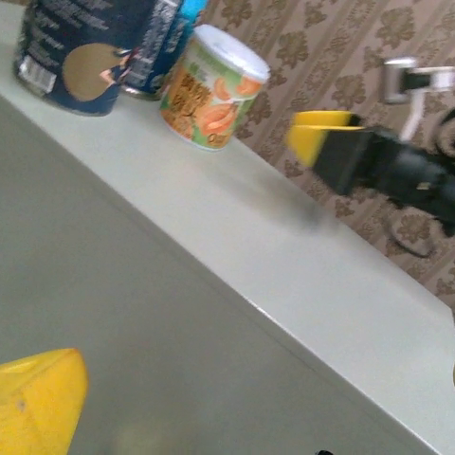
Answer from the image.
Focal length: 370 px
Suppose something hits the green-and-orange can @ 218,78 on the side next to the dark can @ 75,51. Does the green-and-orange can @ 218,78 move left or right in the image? right
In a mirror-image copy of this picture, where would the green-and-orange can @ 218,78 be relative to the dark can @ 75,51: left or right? left
